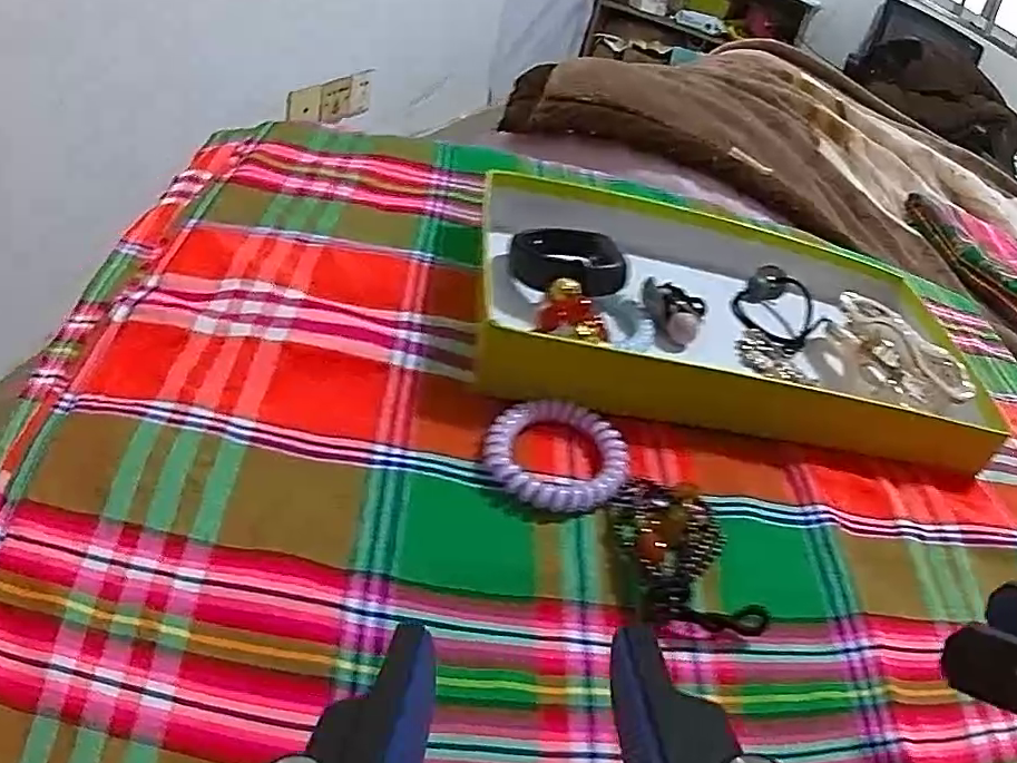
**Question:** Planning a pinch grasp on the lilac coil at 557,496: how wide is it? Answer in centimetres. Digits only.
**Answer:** 5.0

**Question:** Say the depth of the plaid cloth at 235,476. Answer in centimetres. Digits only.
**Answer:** 21.0

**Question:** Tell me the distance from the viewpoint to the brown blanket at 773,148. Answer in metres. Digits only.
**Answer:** 0.583

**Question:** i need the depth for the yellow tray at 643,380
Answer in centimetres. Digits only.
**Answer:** 25.7

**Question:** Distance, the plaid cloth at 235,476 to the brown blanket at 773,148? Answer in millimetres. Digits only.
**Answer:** 594

